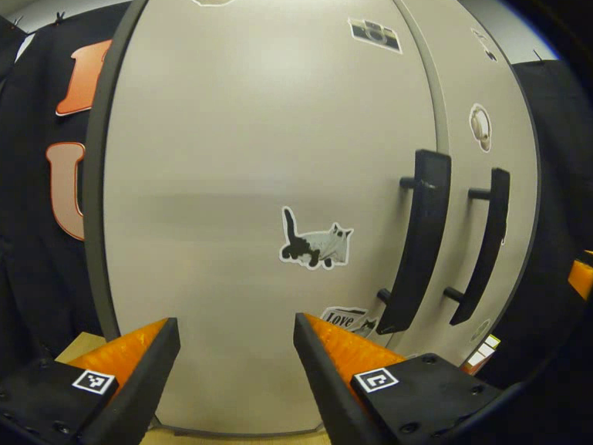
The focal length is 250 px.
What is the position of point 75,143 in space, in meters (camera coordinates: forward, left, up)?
(0.419, 0.563, 0.234)

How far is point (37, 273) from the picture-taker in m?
0.43

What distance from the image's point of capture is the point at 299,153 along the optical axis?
0.608 feet

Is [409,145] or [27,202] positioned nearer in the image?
[409,145]

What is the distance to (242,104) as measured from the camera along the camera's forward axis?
165 mm

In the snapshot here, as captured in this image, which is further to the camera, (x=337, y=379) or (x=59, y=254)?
(x=59, y=254)

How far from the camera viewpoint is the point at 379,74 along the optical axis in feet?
0.62

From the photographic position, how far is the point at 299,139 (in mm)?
183

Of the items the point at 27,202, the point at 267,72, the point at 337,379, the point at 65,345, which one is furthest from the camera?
the point at 65,345

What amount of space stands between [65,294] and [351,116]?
0.93 meters

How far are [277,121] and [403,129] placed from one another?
4.93 inches

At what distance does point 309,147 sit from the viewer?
0.19 meters

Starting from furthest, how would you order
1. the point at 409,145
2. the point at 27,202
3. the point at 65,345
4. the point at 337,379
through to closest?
the point at 65,345
the point at 27,202
the point at 409,145
the point at 337,379

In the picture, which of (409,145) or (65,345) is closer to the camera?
(409,145)

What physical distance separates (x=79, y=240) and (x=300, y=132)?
0.69m

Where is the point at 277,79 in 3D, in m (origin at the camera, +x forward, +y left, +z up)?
(0.167, 0.008, 0.130)

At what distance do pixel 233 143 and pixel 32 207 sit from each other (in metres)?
0.76

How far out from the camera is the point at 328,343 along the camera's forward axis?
0.375 ft

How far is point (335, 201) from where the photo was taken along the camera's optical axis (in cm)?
20.3

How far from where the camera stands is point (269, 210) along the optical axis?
0.621ft

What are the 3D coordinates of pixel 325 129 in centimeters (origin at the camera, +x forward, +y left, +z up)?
(18.6, -2.6, 8.4)

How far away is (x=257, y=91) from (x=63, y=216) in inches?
26.65
